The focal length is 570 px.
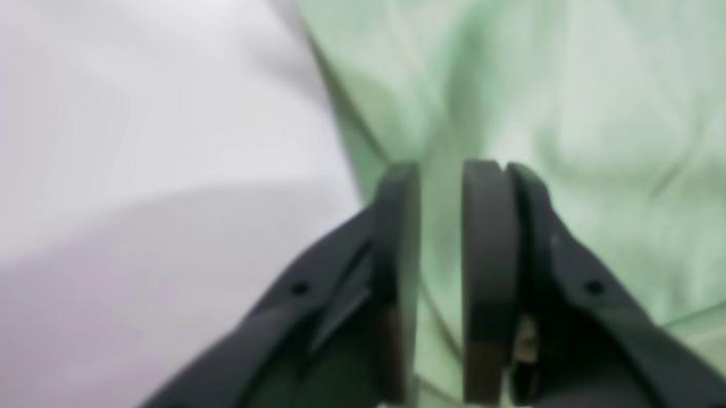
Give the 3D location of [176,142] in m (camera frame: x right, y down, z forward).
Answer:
(-0.049, -0.016, 0.164)

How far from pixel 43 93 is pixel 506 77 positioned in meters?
0.124

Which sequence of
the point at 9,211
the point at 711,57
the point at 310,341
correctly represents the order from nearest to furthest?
the point at 310,341 < the point at 711,57 < the point at 9,211

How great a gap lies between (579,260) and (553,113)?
0.219 feet

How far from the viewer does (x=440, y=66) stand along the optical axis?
5.66 inches

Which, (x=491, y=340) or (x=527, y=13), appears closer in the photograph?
(x=491, y=340)

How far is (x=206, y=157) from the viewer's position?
0.164 metres

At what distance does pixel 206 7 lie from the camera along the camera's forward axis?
153 millimetres

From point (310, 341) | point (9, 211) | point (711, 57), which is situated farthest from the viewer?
point (9, 211)

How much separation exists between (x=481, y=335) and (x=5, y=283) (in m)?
0.160

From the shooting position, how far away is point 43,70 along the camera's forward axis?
0.167 metres

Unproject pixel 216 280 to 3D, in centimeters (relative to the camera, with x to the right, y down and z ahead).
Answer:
(-4.2, 2.3, 17.3)

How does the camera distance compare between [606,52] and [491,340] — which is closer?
[491,340]

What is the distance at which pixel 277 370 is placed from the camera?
0.072 m

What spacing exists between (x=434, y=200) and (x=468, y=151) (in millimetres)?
16

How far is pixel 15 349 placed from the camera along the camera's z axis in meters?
0.194

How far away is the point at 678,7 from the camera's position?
0.428 ft

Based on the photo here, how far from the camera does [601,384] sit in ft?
0.232

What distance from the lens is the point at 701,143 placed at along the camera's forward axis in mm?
135

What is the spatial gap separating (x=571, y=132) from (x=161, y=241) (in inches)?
4.67

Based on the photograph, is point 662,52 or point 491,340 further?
point 662,52

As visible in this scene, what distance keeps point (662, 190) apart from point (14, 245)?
186 millimetres

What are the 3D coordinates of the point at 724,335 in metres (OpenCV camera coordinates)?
(0.101, 0.037, 0.143)
